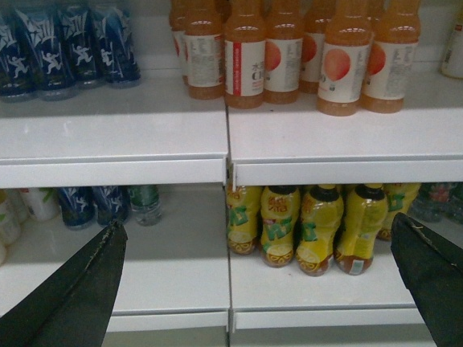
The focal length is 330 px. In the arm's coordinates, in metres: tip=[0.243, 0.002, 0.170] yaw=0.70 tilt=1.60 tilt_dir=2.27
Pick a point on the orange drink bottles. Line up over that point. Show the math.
Orange drink bottles: pixel (340, 50)
Going straight down, the gripper lands: below the image
Gap right in the image ~ 0.151 m
Gap up in the image ~ 0.387 m
Image right, in the arm's axes = (cos(yaw), sin(yaw)) = (cos(0.70), sin(0.70)) = (0.765, 0.644)
Image up, in the arm's axes = (-sin(yaw), cos(yaw)) = (-0.644, 0.765)
Move = gap right * image right + gap up * image up = 0.151 * (0.765, 0.644) + 0.387 * (-0.644, 0.765) = (-0.134, 0.393) m
New position = tip + move = (0.243, 0.002) + (-0.134, 0.393) = (0.109, 0.395) m
Length of the move = sqrt((-0.134)**2 + 0.393**2) = 0.415 m
Lined up already (within 0.02 m)? 0.415 >= 0.02, so no
